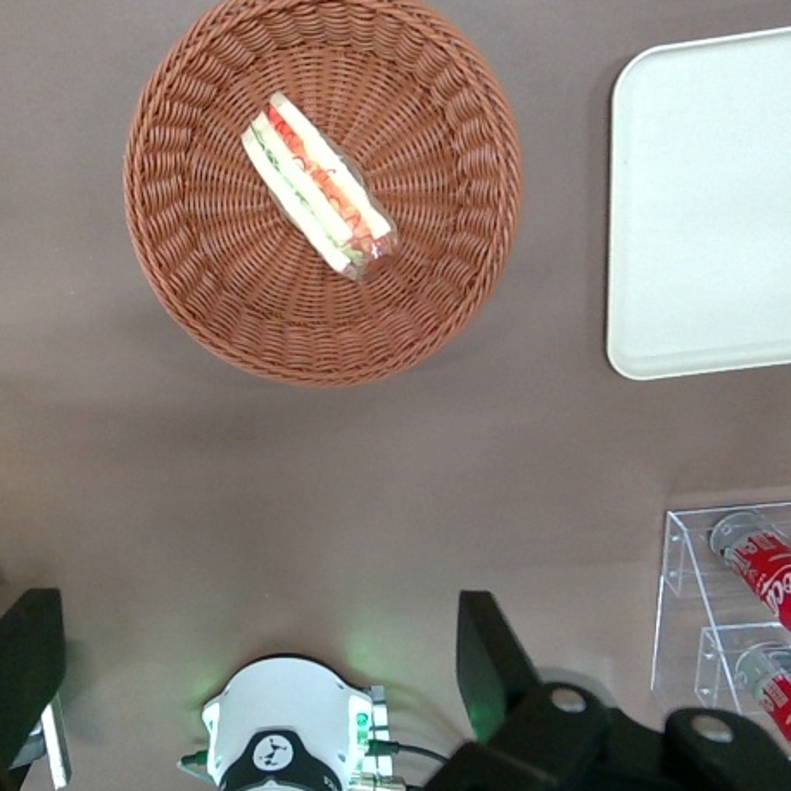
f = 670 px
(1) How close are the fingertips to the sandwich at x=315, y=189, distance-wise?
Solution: 34.0 centimeters
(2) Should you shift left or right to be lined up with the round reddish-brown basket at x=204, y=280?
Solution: left
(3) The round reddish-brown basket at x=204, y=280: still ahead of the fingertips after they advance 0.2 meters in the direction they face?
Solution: yes
